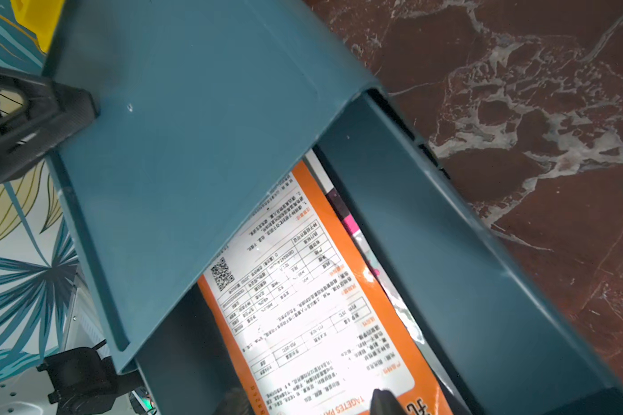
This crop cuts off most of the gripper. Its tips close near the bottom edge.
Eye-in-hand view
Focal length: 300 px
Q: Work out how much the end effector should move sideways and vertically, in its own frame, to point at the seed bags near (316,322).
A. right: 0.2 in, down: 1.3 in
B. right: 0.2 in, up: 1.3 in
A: A
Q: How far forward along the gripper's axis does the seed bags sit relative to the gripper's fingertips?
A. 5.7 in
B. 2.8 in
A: B
